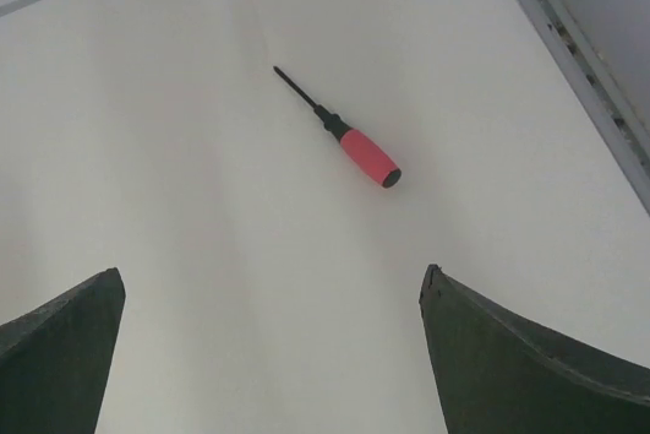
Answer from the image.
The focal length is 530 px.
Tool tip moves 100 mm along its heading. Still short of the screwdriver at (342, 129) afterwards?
Yes
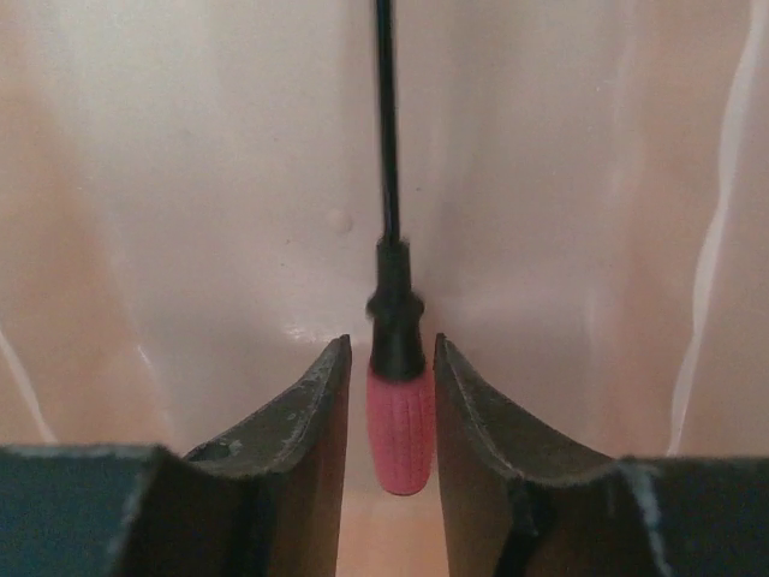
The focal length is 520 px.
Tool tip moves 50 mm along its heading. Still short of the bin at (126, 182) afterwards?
No
